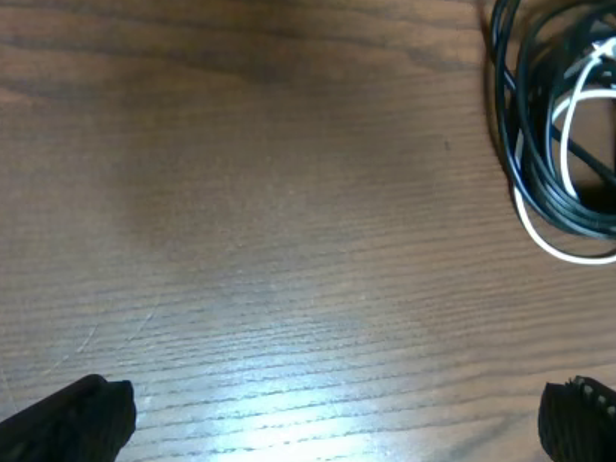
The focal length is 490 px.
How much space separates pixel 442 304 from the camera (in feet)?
0.784

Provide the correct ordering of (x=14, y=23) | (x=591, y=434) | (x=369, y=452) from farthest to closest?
(x=369, y=452)
(x=14, y=23)
(x=591, y=434)

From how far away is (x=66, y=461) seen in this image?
0.085 m

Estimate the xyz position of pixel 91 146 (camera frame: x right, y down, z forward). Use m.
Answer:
(-0.091, -0.035, 0.210)

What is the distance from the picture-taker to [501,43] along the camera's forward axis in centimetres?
23.6

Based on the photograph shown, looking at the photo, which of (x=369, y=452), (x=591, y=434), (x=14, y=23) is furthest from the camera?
(x=369, y=452)

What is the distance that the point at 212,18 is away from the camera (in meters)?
0.217

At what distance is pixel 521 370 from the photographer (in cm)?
24.7

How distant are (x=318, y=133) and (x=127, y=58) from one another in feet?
0.288

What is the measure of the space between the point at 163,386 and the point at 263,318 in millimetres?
52

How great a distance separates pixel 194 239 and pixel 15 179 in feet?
0.246

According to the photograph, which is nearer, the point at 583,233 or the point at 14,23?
the point at 14,23

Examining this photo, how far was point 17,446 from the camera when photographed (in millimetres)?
74

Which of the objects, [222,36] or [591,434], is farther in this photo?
[222,36]

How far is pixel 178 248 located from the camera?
21.7 cm

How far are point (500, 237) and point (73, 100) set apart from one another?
0.682 ft

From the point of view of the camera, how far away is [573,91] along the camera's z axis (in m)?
0.234

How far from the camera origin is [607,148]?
9.96 inches

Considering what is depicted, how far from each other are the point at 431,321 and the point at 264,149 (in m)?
0.116

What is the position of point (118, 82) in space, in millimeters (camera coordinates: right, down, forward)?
(-80, -63, 211)

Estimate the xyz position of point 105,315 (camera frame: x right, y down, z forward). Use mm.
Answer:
(-86, 36, 213)

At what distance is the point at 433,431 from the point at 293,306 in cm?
9.8

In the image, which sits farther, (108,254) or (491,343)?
(491,343)
